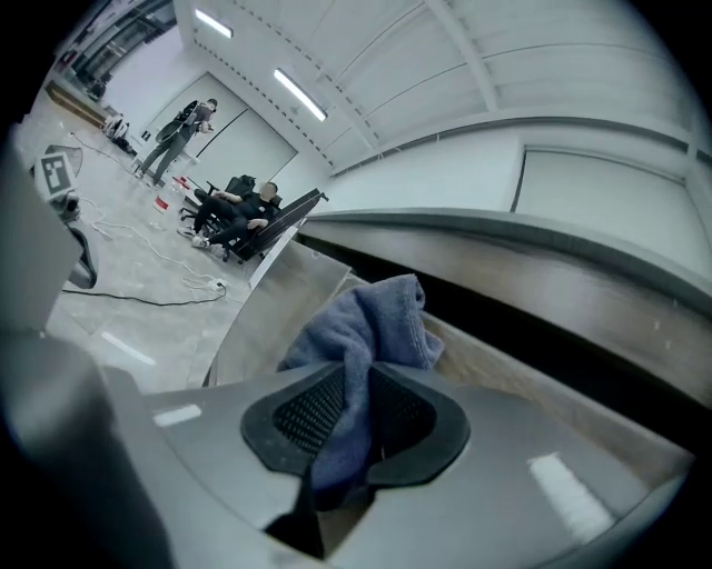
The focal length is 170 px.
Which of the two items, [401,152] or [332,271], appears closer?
[332,271]

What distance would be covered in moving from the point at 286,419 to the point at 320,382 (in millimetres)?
25

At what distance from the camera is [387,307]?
105 mm

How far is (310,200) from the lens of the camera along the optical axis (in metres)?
2.483

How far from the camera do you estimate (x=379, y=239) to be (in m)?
0.190

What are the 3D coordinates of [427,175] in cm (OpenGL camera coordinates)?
(56.5, 92.0, -123.0)

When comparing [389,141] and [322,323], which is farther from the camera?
[389,141]

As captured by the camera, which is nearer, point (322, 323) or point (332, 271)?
point (322, 323)

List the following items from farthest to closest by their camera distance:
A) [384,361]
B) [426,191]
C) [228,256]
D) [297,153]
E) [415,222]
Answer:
1. [297,153]
2. [228,256]
3. [426,191]
4. [415,222]
5. [384,361]

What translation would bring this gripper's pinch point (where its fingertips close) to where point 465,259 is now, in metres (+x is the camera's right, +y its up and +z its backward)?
(0.083, 0.070, -0.004)

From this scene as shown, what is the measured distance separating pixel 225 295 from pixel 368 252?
4.639ft

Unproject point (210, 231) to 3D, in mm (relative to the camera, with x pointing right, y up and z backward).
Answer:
(-2146, 720, -1839)

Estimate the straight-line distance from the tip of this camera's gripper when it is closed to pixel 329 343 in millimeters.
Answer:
18

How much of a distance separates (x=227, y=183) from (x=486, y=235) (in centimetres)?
411.5

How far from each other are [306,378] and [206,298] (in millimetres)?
1282

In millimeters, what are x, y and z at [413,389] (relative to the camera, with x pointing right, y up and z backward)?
(24, -51, -69)

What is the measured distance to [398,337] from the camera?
0.100 meters

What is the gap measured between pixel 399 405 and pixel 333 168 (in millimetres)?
4429

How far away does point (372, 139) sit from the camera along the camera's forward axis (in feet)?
6.837

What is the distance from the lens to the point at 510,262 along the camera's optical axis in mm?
87

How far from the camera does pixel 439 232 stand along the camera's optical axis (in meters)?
0.139

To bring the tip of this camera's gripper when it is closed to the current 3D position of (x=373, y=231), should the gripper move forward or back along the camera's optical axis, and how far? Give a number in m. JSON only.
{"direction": "forward", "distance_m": 0.102}

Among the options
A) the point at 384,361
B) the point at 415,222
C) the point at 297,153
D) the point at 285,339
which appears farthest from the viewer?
the point at 297,153

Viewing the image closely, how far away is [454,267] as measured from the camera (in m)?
0.114

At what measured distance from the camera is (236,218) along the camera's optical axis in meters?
1.561

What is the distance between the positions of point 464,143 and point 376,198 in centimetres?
101.8

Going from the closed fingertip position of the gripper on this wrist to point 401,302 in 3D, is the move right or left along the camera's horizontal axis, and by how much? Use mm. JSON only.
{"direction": "right", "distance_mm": 32}
